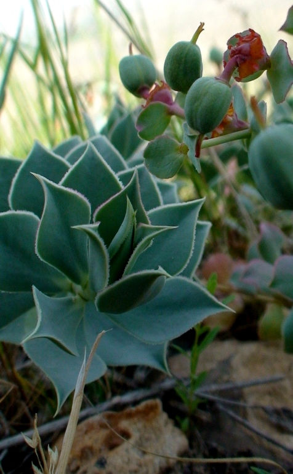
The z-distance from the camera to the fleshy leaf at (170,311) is 11.0 centimeters.
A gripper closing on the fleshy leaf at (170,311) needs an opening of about 0.9 centimeters.
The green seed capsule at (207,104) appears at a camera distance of 8.5 centimeters.
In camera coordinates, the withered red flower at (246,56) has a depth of 9.2 centimeters.
